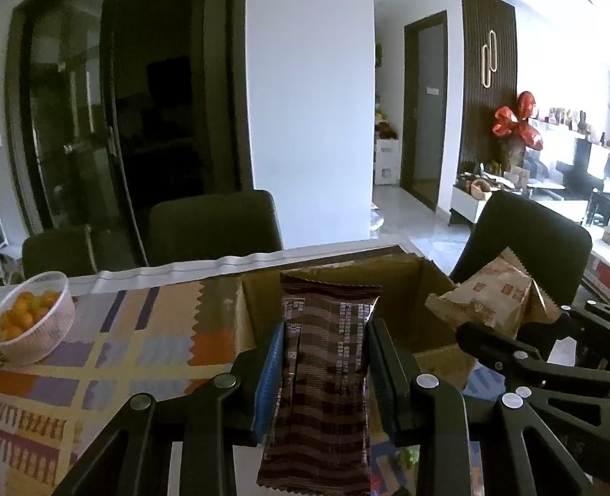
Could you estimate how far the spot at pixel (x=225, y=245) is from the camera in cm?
77.1
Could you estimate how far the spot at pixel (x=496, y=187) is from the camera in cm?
197.7
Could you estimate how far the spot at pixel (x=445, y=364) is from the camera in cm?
22.3
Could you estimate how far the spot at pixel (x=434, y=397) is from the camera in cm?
6.4
